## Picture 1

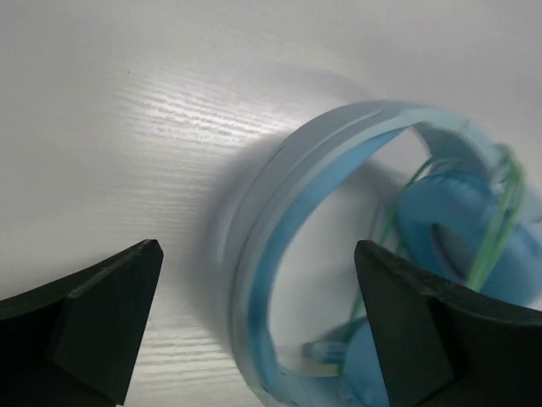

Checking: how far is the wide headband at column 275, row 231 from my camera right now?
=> Approximately 12.9 cm.
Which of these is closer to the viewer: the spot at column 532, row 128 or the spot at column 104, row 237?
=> The spot at column 104, row 237.
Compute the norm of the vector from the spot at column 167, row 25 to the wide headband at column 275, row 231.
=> Approximately 12.5 cm.
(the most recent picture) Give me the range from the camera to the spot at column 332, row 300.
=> Approximately 22.5 cm.
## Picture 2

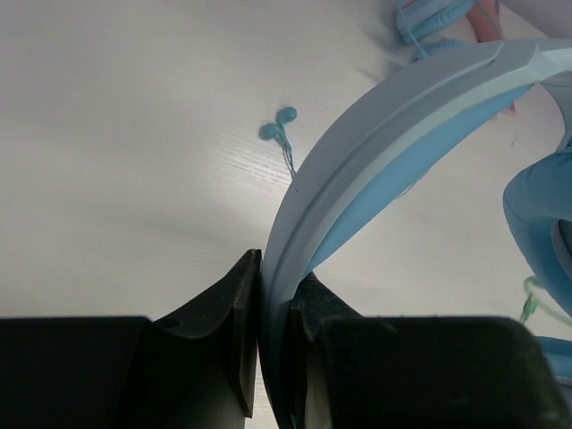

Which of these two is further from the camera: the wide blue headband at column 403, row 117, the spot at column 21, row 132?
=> The spot at column 21, row 132.
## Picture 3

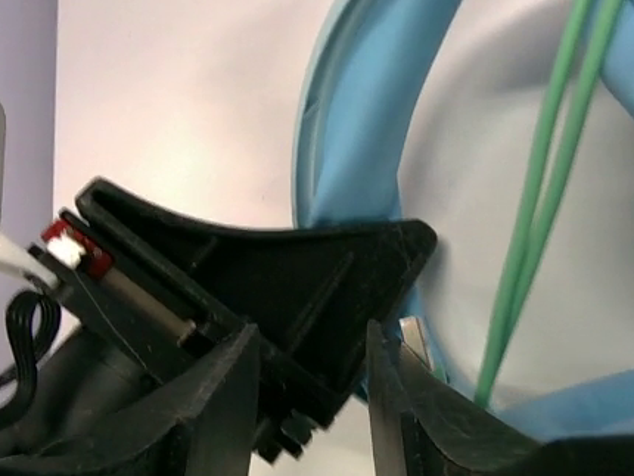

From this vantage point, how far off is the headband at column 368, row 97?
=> Approximately 17.9 cm.
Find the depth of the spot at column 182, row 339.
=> Approximately 15.9 cm.
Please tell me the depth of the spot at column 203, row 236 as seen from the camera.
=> Approximately 17.4 cm.
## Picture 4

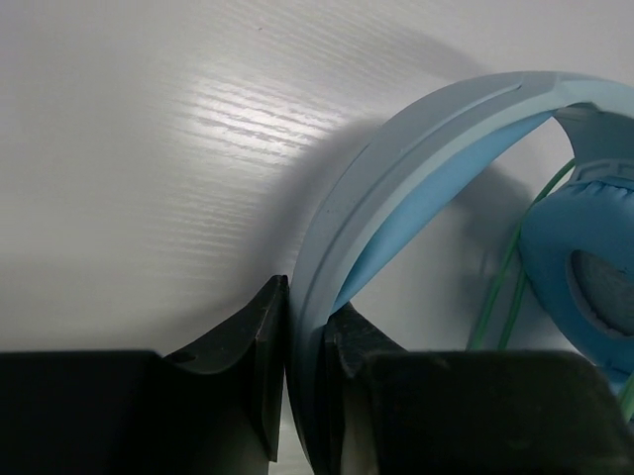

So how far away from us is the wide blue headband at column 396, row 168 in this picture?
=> Approximately 9.6 cm.
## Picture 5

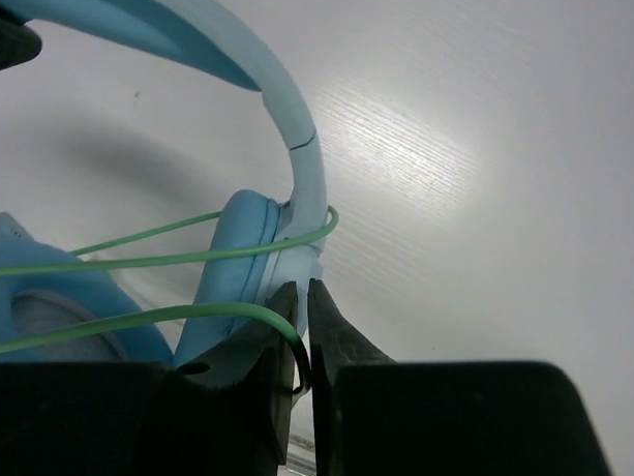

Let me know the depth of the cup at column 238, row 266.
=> Approximately 15.0 cm.
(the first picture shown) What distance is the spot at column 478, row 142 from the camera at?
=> Approximately 16.4 cm.
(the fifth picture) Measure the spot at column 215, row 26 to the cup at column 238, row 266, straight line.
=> Approximately 8.0 cm.
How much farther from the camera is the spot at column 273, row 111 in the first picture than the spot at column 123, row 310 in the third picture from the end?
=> 5.1 cm.
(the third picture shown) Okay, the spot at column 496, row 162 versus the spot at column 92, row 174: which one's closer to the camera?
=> The spot at column 496, row 162.
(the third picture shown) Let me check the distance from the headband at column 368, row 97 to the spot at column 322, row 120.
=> Approximately 1.8 cm.
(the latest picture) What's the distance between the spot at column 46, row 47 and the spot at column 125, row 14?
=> Approximately 23.5 cm.
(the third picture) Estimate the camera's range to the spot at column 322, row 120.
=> Approximately 19.0 cm.
